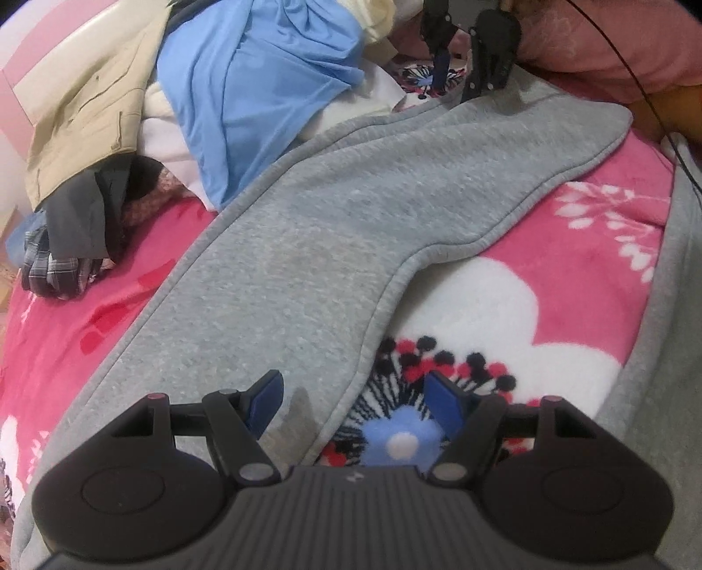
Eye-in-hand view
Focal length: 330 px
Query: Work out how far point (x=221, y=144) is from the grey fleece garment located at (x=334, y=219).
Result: around 0.13 m
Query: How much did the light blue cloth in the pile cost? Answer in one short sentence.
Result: The photo can't tell me its price.
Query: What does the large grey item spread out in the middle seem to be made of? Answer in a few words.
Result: Soft knitted fabric
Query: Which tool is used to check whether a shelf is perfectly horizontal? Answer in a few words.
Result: A spirit level
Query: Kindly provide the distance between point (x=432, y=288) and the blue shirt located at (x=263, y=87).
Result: around 0.23 m
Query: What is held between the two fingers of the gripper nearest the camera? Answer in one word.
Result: Nothing
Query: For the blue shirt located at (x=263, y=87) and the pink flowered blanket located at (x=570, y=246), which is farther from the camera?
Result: the blue shirt
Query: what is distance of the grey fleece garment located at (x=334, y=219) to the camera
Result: around 0.23 m
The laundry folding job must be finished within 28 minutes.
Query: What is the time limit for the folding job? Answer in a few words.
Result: 28 minutes
